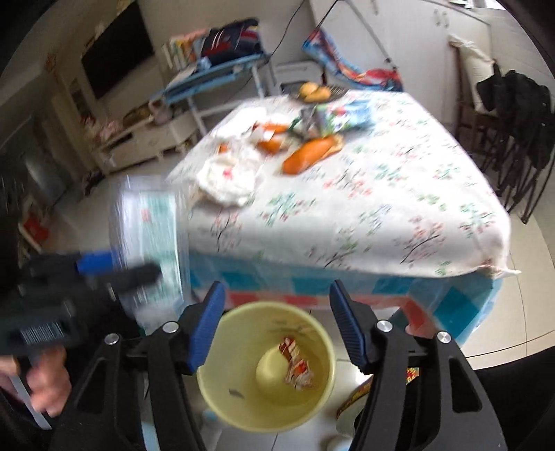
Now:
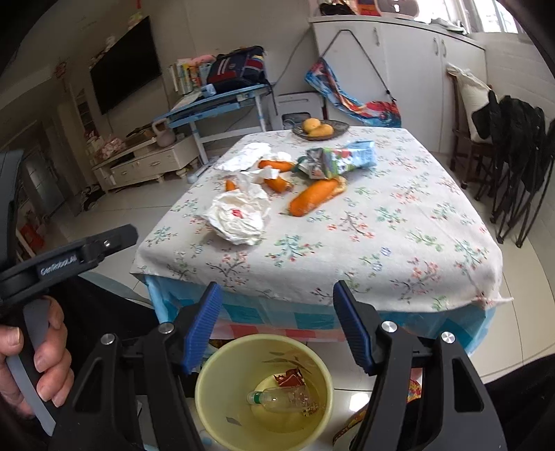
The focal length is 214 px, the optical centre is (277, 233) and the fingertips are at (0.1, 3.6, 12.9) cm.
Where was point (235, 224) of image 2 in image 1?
[224, 185]
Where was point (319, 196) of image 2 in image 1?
[314, 155]
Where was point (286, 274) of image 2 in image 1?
[278, 234]
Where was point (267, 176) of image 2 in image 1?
[260, 138]
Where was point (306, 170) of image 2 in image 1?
[300, 130]
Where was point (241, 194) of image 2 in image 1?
[232, 156]
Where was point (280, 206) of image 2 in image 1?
[273, 166]
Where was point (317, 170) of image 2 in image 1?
[312, 128]
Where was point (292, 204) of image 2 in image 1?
[285, 163]
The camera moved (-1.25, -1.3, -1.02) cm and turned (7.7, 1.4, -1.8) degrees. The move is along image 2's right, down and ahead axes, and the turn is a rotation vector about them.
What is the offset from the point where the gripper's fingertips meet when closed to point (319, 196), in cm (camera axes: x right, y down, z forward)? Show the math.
In image 1: (314, 155)
Lens distortion: too large to triangulate
Depth ≈ 26.4 cm
Right of the camera = (x − centre x) × depth ÷ focal length = (319 − 277) × 26.4 ÷ 214 = 5.2 cm
Down from the camera = (y − centre y) × depth ÷ focal length = (196 − 233) × 26.4 ÷ 214 = -4.6 cm
From the fingertips = (right, down, depth) − fingertips = (5.2, -4.6, 26.4) − (0.1, 3.6, 12.9) = (5.1, -8.2, 13.5) cm
Between the fingers? no
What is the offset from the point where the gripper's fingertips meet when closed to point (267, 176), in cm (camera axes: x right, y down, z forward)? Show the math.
In image 1: (260, 138)
Lens distortion: small
Corrected for the turn = (260, 138) rotated by (-7.7, -1.4, 1.8) degrees = (258, 170)
Disparity in x = 258 − 267 = -9 px, too small to triangulate
Depth ≈ 30.9 cm
Right of the camera ≈ -1.5 cm
Down from the camera ≈ -8.4 cm
From the fingertips = (right, down, depth) − fingertips = (-1.5, -8.4, 30.9) − (0.1, 3.6, 12.9) = (-1.6, -12.0, 18.0) cm
Between the fingers? no
